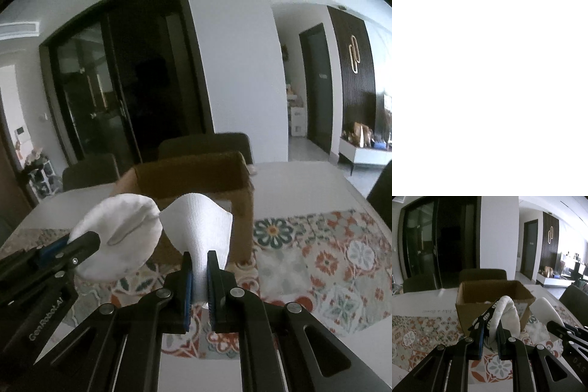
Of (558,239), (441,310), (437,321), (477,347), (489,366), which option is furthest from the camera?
(558,239)

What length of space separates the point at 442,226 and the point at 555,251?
3000 millimetres

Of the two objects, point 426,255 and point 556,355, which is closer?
point 556,355

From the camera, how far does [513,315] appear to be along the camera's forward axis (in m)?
0.162

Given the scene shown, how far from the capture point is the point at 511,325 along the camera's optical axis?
151 millimetres

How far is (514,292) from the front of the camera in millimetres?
404

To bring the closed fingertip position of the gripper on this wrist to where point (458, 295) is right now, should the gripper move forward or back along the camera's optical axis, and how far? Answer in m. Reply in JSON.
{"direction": "forward", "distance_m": 0.144}

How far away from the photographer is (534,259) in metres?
2.601

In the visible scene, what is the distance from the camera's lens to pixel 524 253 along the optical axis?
317.5 cm

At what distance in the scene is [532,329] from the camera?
0.338m

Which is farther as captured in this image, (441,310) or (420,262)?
(420,262)

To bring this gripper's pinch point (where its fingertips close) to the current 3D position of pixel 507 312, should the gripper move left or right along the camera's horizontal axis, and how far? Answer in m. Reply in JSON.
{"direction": "right", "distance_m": 0.031}

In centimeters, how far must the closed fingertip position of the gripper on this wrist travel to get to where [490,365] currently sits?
19.3

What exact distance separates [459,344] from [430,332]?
34.2cm

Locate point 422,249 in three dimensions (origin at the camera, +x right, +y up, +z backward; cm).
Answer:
(-117.3, 79.9, -117.3)

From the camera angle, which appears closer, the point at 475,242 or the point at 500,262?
the point at 475,242

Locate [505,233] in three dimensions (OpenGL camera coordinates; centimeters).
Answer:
(22.8, 93.0, -119.0)

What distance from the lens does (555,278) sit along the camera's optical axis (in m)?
2.138

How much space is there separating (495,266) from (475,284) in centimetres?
115.9

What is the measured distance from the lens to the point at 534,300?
0.260 meters

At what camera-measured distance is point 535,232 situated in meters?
2.239

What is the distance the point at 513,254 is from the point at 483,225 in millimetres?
663

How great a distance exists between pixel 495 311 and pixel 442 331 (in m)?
0.312

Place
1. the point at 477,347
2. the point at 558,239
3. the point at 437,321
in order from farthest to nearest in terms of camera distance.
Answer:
the point at 558,239, the point at 437,321, the point at 477,347

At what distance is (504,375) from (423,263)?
6.079 ft

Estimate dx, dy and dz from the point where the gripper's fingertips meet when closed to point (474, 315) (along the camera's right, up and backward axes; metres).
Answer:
(-0.044, -0.020, -0.124)

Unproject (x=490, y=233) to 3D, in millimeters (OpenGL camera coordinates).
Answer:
(3, 893, -1165)
